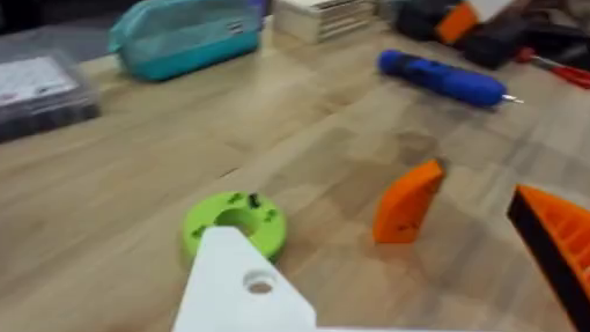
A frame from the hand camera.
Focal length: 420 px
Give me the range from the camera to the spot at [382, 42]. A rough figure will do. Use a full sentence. Looking through the camera, the spot at [382, 42] is about 0.83 m away.
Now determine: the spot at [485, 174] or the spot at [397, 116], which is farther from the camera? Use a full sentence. Seen from the camera, of the spot at [485, 174] and the spot at [397, 116] the further one is the spot at [397, 116].
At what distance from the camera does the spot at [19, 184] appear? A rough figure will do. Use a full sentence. Seen from the camera, the spot at [19, 184] lies at a depth of 0.41 m.
